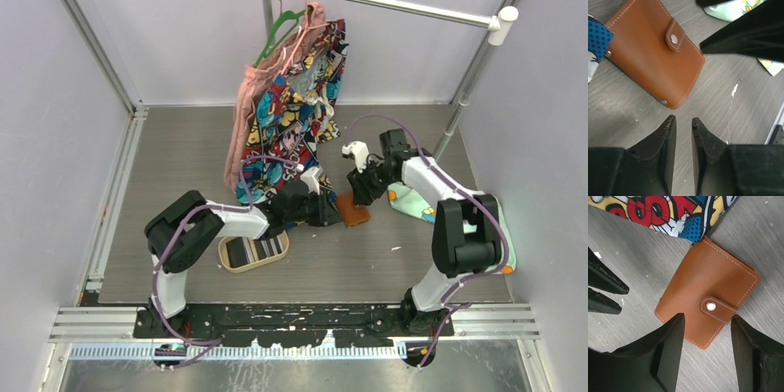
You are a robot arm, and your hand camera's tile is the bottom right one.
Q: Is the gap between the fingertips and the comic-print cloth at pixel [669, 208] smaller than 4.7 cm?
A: no
